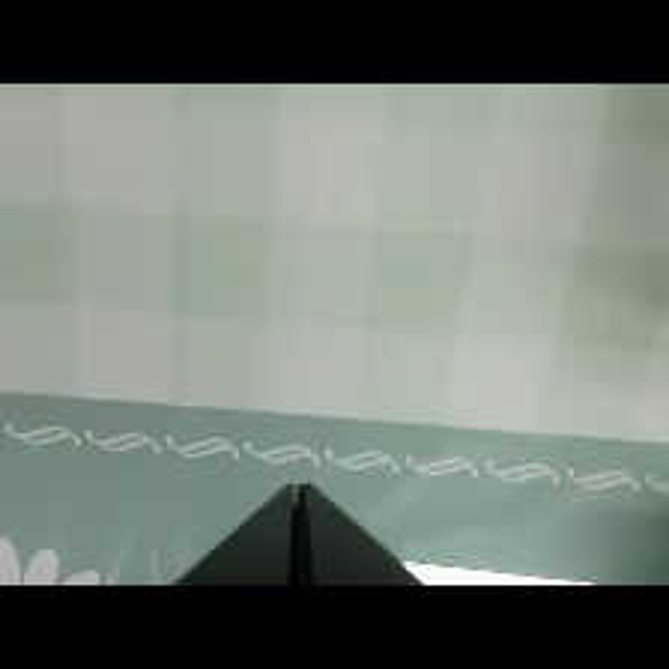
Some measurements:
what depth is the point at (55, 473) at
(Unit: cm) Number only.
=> 32.6
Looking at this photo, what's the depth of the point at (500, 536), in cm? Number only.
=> 32.9
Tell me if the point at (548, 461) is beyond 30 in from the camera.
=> no
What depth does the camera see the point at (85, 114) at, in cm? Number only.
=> 26.7
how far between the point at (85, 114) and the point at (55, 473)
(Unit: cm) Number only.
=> 16.3
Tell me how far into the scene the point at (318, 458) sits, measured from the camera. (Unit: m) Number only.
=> 0.320
